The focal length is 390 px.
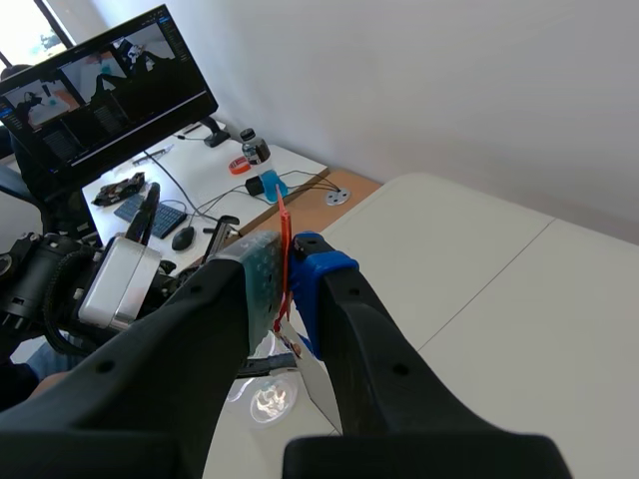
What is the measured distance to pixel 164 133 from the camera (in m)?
1.402

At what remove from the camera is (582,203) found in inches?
24.79

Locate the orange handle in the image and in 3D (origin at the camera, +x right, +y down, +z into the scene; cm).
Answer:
(286, 238), at (-1.3, 0.0, 12.8)

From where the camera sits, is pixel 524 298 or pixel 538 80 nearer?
pixel 524 298

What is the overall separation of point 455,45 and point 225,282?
2.213 feet

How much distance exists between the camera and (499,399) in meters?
0.375

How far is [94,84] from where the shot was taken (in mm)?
1231

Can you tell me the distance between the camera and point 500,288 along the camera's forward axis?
0.463m

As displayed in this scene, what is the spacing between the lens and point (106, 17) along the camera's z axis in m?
2.412

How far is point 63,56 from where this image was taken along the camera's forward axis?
3.816ft

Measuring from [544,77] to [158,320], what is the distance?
2.093ft

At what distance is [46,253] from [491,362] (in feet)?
1.338

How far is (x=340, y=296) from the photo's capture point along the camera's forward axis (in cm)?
9.1

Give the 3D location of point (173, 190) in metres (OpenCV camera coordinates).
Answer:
(-0.571, -0.178, 1.463)

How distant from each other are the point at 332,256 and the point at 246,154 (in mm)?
1022

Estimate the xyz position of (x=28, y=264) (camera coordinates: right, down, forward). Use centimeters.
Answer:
(-20.3, 1.9, 26.4)

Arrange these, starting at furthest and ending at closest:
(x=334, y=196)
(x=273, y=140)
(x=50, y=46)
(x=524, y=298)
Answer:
(x=50, y=46), (x=273, y=140), (x=334, y=196), (x=524, y=298)

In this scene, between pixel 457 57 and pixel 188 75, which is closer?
pixel 457 57
